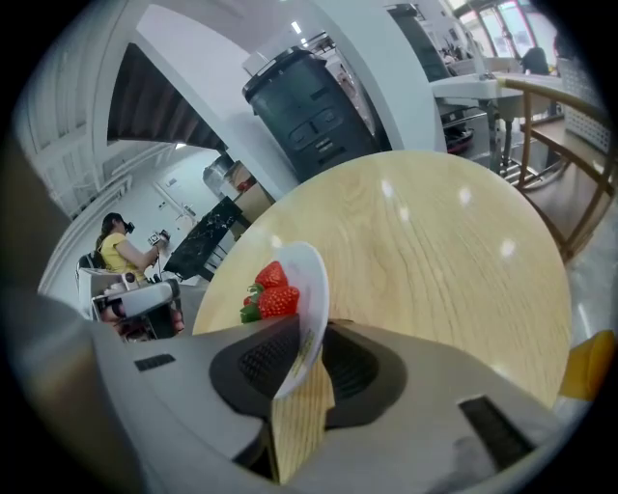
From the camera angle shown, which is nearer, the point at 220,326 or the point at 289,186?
the point at 220,326

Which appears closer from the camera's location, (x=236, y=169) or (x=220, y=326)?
(x=220, y=326)

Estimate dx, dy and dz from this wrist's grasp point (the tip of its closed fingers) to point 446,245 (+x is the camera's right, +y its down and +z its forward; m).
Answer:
(0.135, -0.052, 0.004)

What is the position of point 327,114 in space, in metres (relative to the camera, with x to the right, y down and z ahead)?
(0.090, -0.738, 0.662)

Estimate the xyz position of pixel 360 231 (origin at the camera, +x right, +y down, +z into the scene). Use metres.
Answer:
(0.063, -0.018, 0.184)

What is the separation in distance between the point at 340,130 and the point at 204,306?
3.319ft

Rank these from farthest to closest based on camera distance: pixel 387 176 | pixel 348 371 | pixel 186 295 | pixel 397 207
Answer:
pixel 186 295 → pixel 387 176 → pixel 397 207 → pixel 348 371

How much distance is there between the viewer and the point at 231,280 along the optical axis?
273 millimetres

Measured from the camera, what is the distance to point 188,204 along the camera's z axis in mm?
2338

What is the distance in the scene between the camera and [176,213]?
2.150 metres

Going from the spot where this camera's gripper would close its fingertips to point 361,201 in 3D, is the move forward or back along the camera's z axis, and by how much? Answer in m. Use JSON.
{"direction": "forward", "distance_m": 0.119}

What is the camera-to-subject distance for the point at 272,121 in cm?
72.0

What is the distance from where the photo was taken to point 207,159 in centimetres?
263.1

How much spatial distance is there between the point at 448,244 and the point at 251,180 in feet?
5.039

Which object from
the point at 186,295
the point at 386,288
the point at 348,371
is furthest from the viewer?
the point at 186,295

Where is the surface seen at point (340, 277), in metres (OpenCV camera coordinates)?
(0.031, 0.035, 0.155)

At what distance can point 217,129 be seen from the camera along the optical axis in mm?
634

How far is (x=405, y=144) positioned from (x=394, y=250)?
610 millimetres

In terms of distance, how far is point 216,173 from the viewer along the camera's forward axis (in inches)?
55.49

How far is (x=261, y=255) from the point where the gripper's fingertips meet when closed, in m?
0.200

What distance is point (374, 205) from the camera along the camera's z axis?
0.201 m

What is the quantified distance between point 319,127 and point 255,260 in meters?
0.855

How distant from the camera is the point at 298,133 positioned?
760mm

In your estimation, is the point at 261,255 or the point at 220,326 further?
the point at 261,255

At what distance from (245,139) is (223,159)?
3.148 ft

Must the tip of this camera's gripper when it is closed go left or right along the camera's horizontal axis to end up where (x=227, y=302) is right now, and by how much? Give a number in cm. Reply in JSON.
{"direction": "left", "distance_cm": 14.4}

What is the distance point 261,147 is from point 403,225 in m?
1.069
